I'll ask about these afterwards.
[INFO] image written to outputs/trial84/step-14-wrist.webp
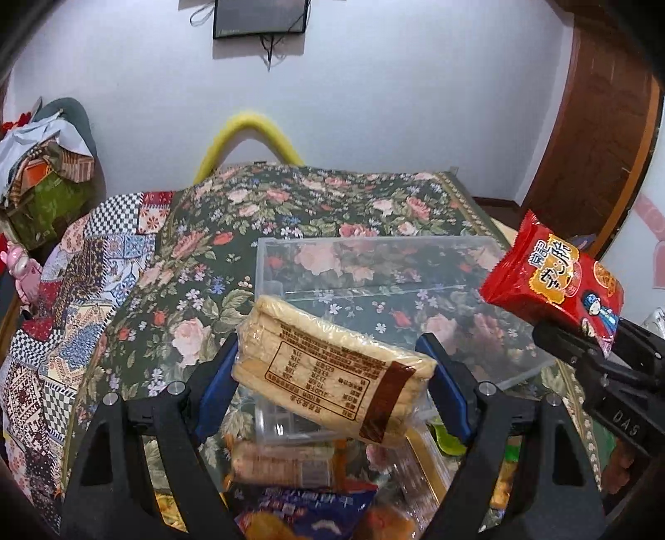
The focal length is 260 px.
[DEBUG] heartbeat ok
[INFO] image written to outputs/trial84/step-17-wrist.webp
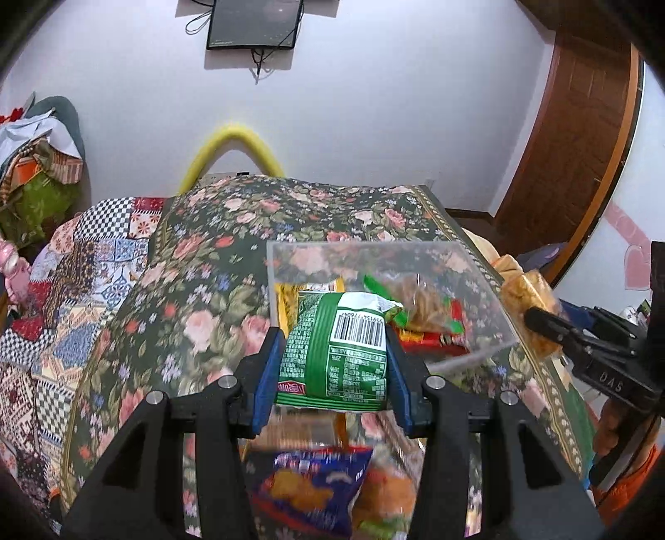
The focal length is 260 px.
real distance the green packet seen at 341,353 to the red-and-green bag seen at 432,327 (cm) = 17.1
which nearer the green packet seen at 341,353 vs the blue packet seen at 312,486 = green packet
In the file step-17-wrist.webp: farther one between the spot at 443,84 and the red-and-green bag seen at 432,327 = spot at 443,84
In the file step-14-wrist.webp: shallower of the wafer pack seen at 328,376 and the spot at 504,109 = wafer pack seen at 328,376
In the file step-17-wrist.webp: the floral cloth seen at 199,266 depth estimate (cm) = 30.3
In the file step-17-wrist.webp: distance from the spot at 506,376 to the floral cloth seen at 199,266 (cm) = 42.5
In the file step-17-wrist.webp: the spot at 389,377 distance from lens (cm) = 9.3
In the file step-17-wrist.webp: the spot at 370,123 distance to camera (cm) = 121.3
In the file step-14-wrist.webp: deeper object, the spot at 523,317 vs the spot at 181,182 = spot at 181,182
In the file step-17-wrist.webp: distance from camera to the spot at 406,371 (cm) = 8.2
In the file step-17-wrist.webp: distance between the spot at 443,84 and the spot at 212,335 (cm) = 162.4
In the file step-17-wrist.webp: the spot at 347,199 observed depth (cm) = 63.0
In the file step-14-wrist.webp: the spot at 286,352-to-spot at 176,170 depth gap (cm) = 97.8
